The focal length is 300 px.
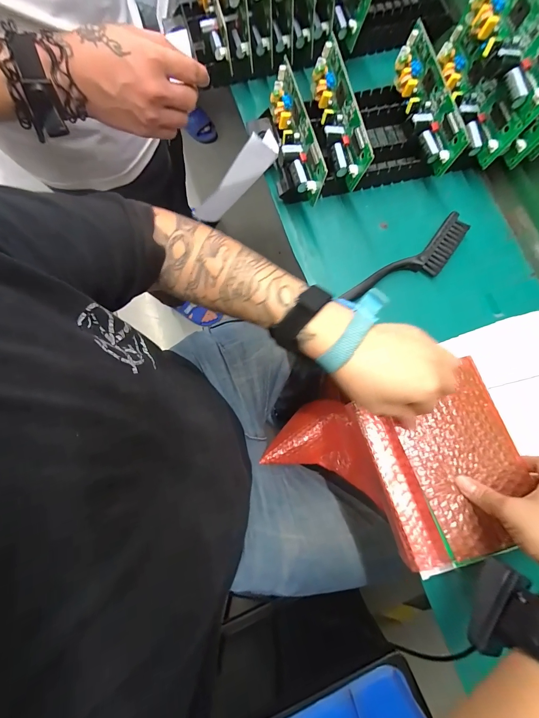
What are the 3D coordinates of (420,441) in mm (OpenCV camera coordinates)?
(165, 90, 324)

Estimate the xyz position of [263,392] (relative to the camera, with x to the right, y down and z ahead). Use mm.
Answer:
(-11, 65, 580)

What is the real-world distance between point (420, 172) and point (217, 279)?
0.350m

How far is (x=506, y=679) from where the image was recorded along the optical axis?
0.662 feet

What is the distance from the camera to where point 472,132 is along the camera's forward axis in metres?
0.396

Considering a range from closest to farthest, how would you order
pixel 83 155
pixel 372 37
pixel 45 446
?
pixel 45 446
pixel 83 155
pixel 372 37

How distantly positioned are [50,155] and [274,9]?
0.369 meters

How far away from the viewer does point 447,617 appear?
0.312m

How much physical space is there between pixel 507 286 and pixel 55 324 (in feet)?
1.669

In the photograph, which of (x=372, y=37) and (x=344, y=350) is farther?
(x=372, y=37)

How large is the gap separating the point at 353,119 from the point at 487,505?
0.466m

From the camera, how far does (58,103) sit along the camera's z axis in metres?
0.276

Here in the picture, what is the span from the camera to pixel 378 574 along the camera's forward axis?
519 mm

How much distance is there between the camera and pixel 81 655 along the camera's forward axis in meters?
0.136

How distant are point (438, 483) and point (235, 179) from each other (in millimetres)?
455

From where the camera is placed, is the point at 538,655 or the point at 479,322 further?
the point at 479,322

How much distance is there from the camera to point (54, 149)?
1.328 ft

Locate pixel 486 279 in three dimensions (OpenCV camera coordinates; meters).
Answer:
(0.290, -0.107, 0.397)

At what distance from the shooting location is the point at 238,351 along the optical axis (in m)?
0.564

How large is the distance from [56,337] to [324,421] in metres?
0.417

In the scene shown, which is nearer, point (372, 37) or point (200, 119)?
point (372, 37)

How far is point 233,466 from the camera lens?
1.196ft

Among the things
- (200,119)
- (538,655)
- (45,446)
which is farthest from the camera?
(200,119)
